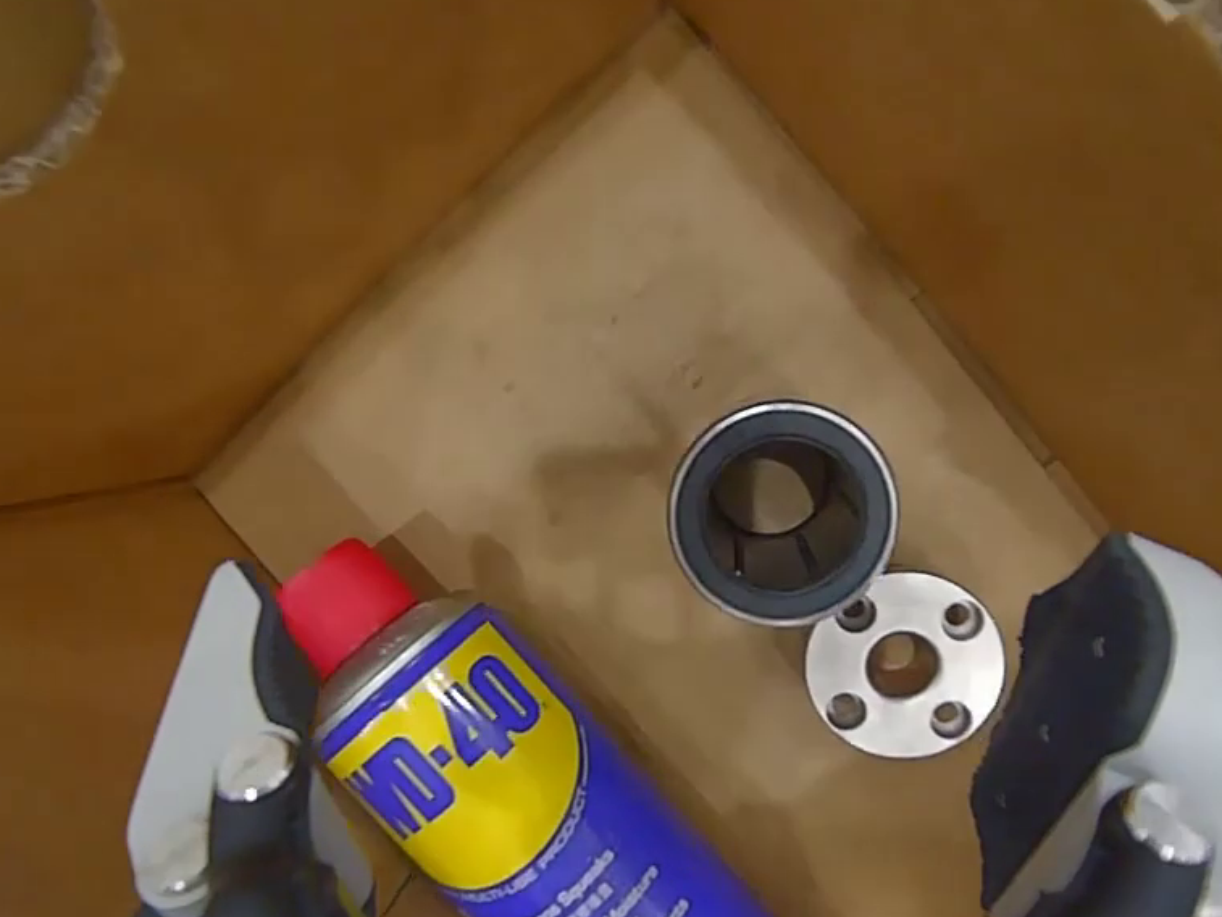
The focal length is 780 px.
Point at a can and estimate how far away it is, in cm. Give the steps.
Location: (535, 804)
Opposite edges: (437, 885), (606, 730)
Size in the image = sqrt((606 - 437)^2 + (885 - 730)^2) = 229 px
Actual size: about 6.0 cm
Depth = focal length * actual size / size in the image = 780 * 6.0 / 229 = 20.4 cm
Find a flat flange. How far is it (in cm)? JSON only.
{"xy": [904, 665], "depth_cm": 22.7}
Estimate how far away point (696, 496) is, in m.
0.171
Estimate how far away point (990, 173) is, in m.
0.135
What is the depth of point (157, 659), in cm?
20.4
